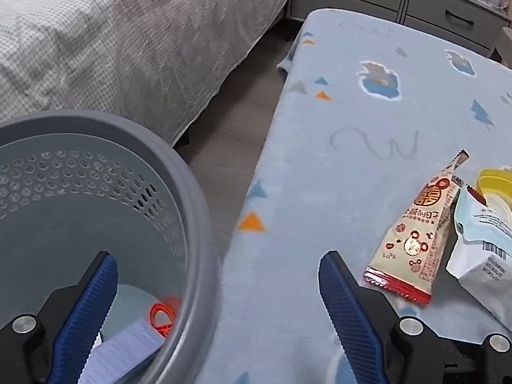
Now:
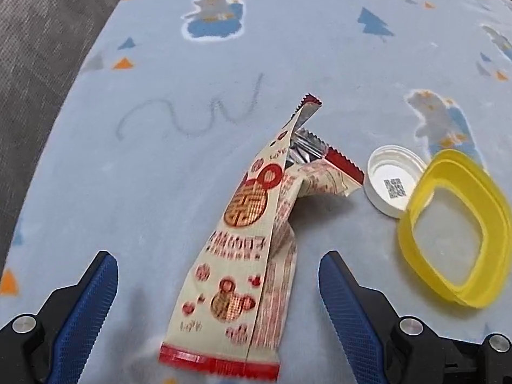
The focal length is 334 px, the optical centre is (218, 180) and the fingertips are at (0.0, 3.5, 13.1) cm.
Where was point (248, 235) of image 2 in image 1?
[429, 210]
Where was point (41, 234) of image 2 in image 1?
[281, 195]
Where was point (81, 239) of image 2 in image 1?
[316, 204]
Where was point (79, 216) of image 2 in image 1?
[313, 189]
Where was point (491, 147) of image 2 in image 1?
out of view
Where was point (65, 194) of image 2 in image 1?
[299, 173]
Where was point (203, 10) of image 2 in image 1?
[370, 72]
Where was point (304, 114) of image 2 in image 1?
[460, 160]
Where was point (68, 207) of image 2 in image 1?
[303, 182]
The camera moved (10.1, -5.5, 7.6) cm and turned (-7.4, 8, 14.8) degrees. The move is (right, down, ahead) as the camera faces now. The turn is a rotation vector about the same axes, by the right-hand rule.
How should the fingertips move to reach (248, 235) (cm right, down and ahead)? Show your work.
Match in image 1: (429, 210)
Lens distortion: too large to triangulate
Depth: about 12.1 cm
Right of the camera = (x - centre x) * depth / focal length = (248 - 218) * 12.1 / 334 = 1.1 cm
Down from the camera = (y - centre y) * depth / focal length = (235 - 180) * 12.1 / 334 = 2.0 cm
Offset = (right, down, depth) - fingertips = (1.1, 2.0, 12.1) - (0.0, 3.5, 13.1) = (1.1, -1.5, -1.0) cm
Is that point where the fingertips would close? maybe
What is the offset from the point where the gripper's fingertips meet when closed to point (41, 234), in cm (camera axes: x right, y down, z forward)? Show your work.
Match in image 1: (281, 195)
Lens distortion: too large to triangulate
Depth: about 15.4 cm
Right of the camera: about -9.1 cm
Down from the camera: about 2.8 cm
Offset = (right, down, depth) - fingertips = (-9.1, 2.8, 15.4) - (0.0, 3.5, 13.1) = (-9.1, -0.7, 2.3) cm
Is that point where the fingertips would close? no
